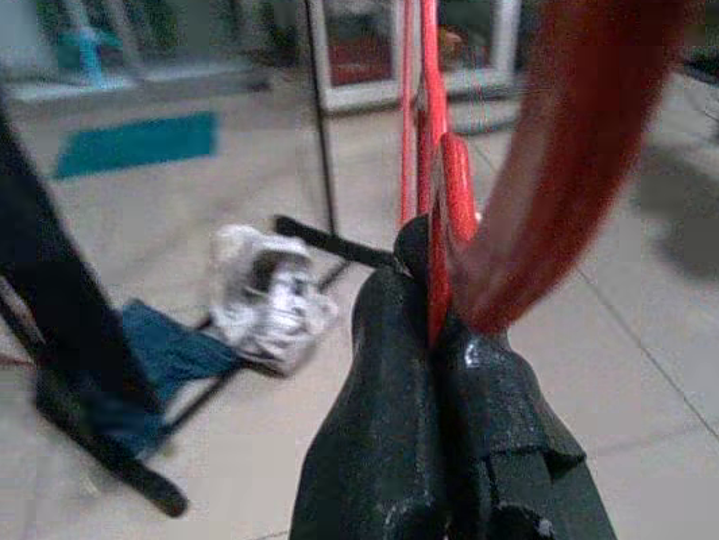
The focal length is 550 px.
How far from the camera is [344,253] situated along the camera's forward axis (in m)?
1.238

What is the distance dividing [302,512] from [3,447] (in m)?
1.114

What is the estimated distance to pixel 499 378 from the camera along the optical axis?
68 millimetres

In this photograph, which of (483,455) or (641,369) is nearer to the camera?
(483,455)

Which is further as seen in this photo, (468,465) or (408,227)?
(408,227)

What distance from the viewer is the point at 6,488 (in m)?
0.901

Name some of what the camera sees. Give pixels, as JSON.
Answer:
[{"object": "thin red hanger", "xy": [425, 137]}]

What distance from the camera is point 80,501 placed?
87.2 centimetres

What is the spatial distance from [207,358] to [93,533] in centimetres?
31.8

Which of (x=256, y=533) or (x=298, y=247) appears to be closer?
(x=256, y=533)

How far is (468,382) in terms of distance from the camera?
0.223 ft

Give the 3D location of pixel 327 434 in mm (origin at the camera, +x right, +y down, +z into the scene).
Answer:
(-4, 20, 67)

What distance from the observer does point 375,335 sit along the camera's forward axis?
2.97 inches

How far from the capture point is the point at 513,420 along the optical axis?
6.3cm

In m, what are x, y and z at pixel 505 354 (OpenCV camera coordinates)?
(0.019, 0.011, 0.071)

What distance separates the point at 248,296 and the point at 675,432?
79.1 cm

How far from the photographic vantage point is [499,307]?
0.207ft
